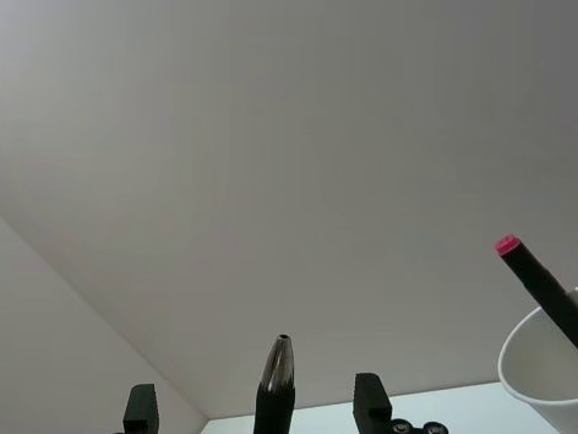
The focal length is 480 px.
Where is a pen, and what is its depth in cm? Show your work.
Pixel: (272, 416)
Endpoints: (255, 413), (292, 417)
Apparent span = sqrt((292 - 255)**2 + (417 - 413)**2) = 37 px
Actual span ~ 1.2 cm
Distance from the camera = focal length * actual span / apparent span = 480 * 1.2 / 37 = 15.6 cm
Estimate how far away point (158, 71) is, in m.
0.421
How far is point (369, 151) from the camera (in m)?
0.361
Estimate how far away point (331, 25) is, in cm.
31.3
